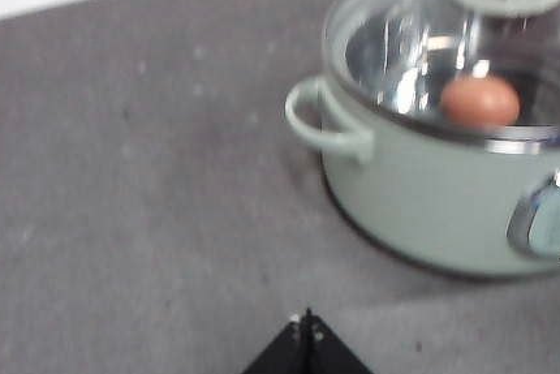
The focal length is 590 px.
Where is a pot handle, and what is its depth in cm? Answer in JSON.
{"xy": [353, 141], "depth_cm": 35.5}
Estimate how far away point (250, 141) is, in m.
0.545
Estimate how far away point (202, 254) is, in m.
0.461
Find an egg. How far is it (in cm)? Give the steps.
Pixel: (474, 102)
Opposite edges: (442, 101), (518, 101)
Size in pixels = 518 - 442 = 76 px
Physical size ≈ 5.4 cm
Distance = focal length * physical size / size in pixels = 590 * 5.4 / 76 = 41.9 cm
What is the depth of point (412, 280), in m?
0.428
